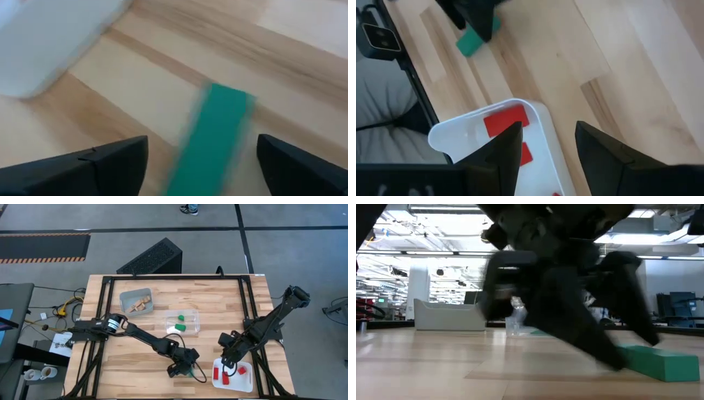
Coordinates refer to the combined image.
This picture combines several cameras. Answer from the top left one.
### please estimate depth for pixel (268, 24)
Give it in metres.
Around 0.128 metres

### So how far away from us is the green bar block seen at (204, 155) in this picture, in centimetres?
Around 11.0 centimetres

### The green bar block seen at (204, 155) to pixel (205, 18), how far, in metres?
Around 0.084 metres

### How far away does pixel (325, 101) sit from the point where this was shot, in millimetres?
Around 105 millimetres

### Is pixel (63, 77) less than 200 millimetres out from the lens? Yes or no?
Yes

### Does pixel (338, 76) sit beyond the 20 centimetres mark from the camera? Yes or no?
No

